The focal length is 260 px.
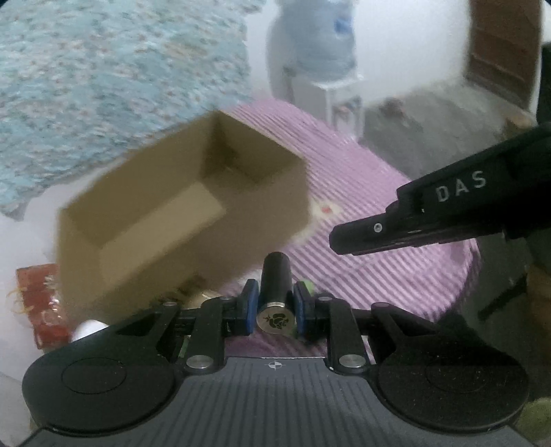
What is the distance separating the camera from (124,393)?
43 millimetres

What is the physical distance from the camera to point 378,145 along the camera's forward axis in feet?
3.893

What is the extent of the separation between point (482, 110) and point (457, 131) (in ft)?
2.009

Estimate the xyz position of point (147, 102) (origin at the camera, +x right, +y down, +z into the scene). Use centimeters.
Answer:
(-48.2, -46.0, 79.1)

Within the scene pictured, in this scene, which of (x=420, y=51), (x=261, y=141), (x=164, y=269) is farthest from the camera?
(x=420, y=51)

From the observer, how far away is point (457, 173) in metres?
0.080

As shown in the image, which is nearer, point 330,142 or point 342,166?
point 342,166

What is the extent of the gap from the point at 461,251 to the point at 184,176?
1.386ft

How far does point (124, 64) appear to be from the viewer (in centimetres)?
64.8

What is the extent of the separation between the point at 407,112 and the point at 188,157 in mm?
1519

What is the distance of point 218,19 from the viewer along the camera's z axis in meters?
0.718

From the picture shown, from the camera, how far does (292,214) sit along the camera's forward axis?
29.7 centimetres

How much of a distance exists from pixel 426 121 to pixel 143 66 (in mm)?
1527

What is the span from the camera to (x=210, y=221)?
0.728ft

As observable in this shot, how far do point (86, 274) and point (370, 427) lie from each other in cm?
36.0

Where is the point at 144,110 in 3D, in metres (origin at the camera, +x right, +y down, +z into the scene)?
(-0.495, -0.435, 0.805)

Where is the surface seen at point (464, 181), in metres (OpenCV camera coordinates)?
(0.070, -0.017, 0.078)

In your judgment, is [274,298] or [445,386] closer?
[445,386]

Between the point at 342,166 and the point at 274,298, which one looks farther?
the point at 342,166

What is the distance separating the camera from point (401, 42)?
48.01 inches

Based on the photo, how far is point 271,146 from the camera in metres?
0.296

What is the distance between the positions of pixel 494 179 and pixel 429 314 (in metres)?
0.215

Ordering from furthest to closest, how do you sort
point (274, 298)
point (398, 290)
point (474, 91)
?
1. point (474, 91)
2. point (398, 290)
3. point (274, 298)
